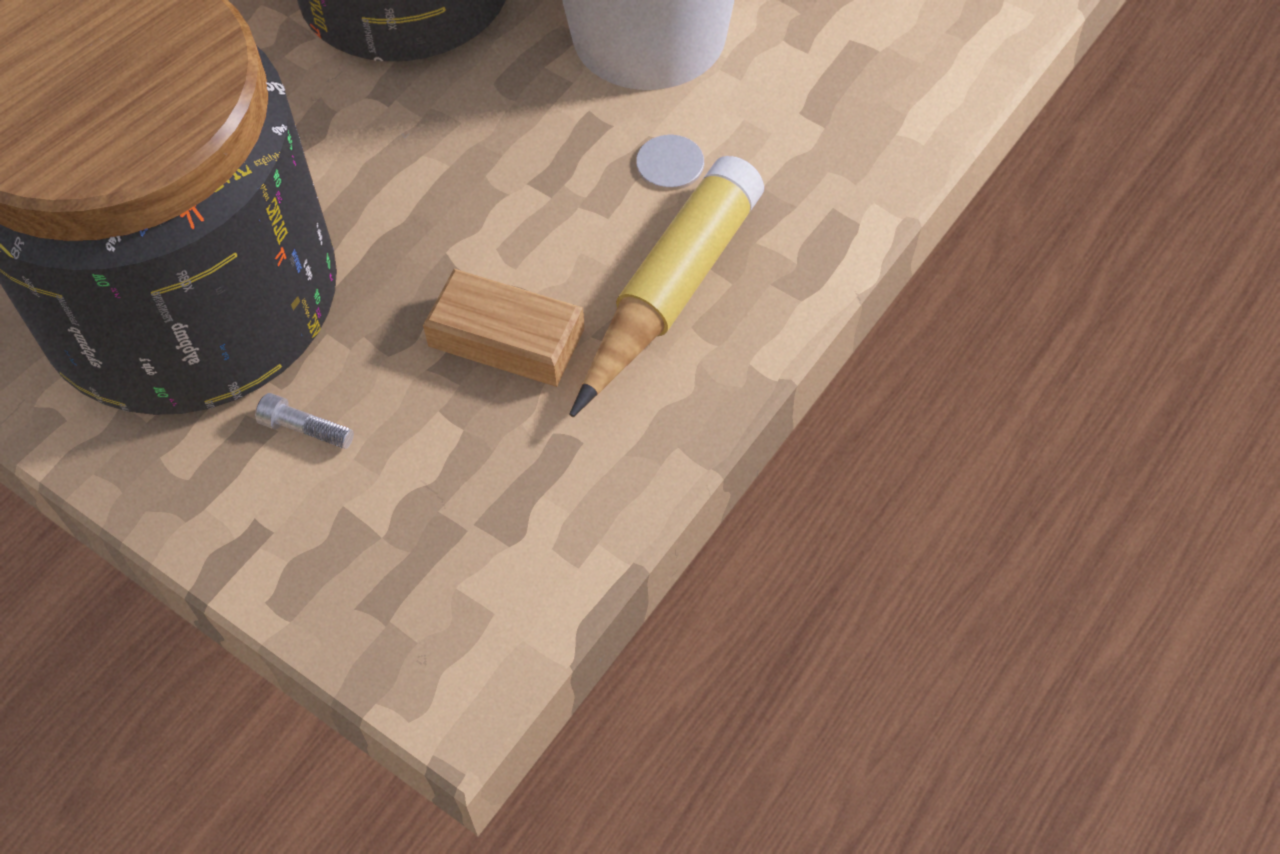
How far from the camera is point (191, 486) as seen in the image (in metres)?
0.433

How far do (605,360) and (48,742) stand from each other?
33.20 inches

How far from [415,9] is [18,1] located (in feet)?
0.418

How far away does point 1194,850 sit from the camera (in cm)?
107.0

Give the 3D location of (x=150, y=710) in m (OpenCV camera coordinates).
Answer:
(-0.357, 0.207, 1.137)

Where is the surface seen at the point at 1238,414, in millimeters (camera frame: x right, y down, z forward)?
(479, -10, 1247)

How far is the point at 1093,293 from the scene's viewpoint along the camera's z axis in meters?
1.310

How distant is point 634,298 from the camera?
0.443 meters

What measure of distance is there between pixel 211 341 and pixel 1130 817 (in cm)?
86.0

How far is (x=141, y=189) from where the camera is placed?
36.7cm

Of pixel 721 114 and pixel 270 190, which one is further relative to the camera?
pixel 721 114

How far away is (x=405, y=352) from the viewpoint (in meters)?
0.454

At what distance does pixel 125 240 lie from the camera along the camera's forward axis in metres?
0.378

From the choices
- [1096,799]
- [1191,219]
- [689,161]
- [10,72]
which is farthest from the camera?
[1191,219]

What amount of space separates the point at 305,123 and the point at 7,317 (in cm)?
11.0

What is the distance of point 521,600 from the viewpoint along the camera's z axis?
0.413 m

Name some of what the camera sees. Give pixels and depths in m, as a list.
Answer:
- coin [670, 162]: 0.487 m
- marker [673, 269]: 0.447 m
